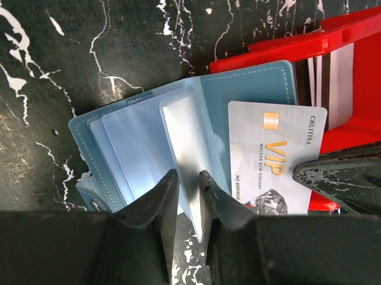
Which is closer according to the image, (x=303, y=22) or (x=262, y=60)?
(x=262, y=60)

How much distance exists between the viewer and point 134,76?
15.7 centimetres

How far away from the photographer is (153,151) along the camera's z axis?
0.16 m

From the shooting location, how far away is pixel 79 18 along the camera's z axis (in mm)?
135

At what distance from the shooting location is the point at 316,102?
22.2 centimetres

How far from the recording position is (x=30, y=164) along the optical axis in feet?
0.46

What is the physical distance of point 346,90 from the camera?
0.24m

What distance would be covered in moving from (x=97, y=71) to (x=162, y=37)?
5.0 centimetres

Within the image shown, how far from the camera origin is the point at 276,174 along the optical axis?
0.494 feet

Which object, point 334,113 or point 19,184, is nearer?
point 19,184

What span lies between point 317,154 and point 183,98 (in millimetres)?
83

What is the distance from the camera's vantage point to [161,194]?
9.8cm

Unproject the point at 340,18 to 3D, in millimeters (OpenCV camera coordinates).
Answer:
(131, -111, 201)

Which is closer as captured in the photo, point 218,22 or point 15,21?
point 15,21

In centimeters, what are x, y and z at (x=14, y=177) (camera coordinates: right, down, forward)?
(-10.7, 2.0, 13.9)

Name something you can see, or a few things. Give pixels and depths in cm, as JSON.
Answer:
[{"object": "silver-grey plastic VIP card", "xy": [265, 154], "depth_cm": 14.7}, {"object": "flat blue card holder", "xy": [114, 149], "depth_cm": 14.9}]

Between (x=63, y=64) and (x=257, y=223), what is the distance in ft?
0.47

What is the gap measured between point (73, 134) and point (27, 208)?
0.191 ft
